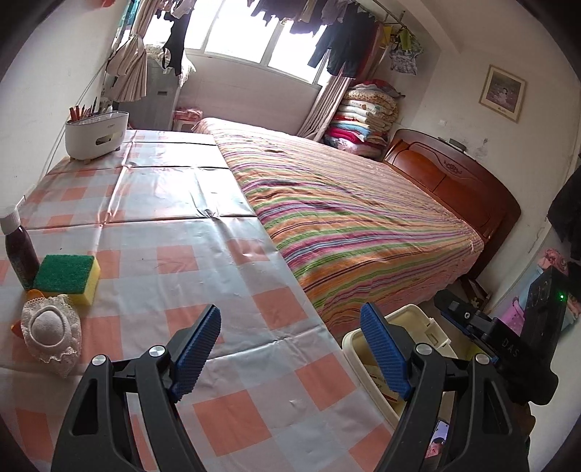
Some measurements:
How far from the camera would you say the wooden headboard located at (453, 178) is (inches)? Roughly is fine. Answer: 67 inches
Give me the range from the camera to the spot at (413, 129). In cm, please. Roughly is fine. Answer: 208 centimetres
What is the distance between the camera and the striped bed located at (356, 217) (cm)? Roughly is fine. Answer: 58 centimetres
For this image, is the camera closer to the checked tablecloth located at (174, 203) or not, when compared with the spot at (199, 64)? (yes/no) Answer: yes
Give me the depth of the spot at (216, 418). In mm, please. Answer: 149 millimetres
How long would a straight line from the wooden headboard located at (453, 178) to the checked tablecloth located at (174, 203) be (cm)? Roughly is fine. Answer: 234 centimetres
